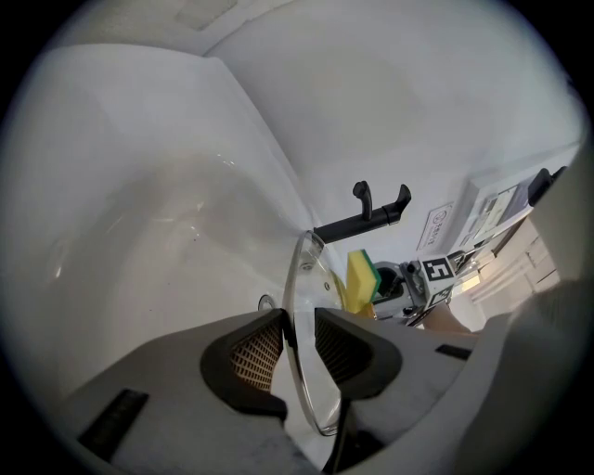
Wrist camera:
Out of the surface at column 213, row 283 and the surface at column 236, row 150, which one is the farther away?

The surface at column 213, row 283

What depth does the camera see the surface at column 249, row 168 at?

0.143 metres

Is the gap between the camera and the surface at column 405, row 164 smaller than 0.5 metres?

Yes

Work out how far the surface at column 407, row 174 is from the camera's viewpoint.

0.281 metres

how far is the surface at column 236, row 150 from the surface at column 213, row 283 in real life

0.167 metres

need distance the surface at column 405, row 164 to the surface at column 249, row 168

0.343 metres

